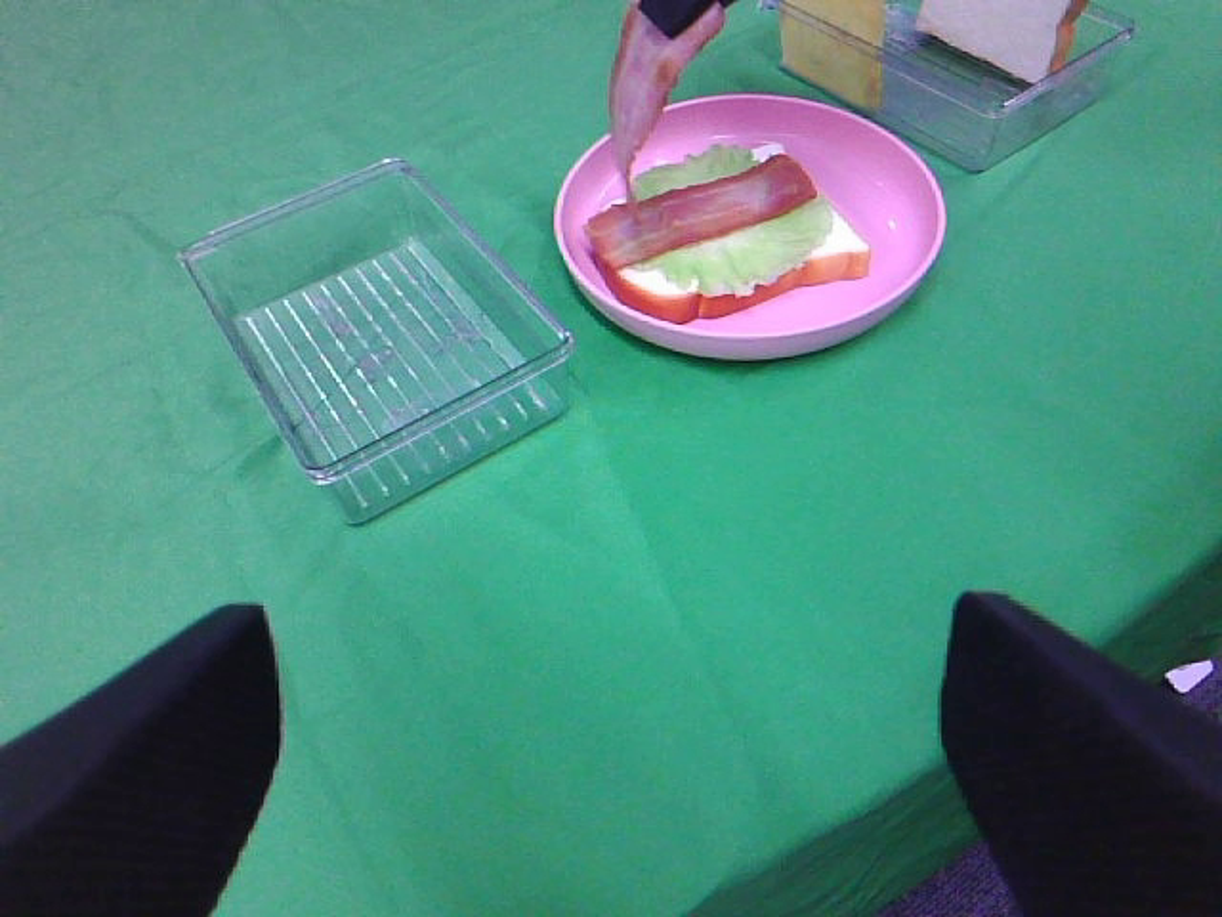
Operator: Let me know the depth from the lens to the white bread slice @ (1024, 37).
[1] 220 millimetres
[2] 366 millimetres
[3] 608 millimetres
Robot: 3
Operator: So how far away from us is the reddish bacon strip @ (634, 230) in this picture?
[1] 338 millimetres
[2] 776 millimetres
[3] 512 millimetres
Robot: 3
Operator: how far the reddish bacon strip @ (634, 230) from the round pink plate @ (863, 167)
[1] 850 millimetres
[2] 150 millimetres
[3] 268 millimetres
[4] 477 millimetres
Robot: 2
